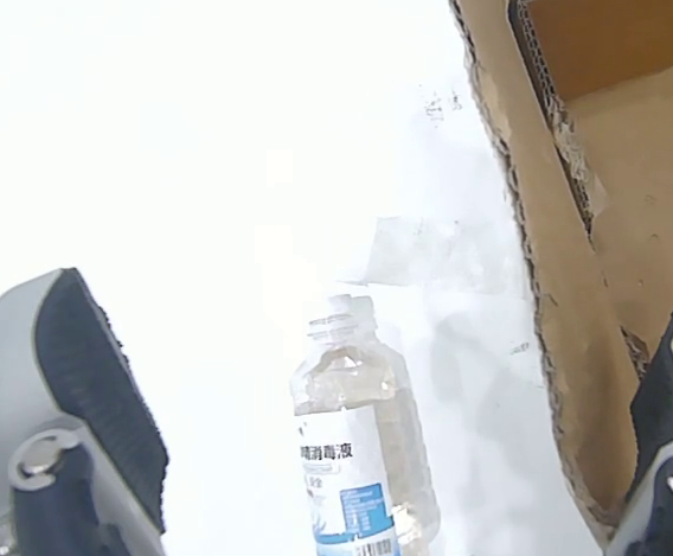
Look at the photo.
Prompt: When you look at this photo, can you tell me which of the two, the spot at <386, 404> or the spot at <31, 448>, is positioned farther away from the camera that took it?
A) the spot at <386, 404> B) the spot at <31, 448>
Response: A

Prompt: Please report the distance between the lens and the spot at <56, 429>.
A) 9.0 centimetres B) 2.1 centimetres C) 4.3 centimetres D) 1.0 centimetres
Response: A

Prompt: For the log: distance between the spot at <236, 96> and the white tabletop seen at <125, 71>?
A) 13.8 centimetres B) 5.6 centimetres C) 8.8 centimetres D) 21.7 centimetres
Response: C

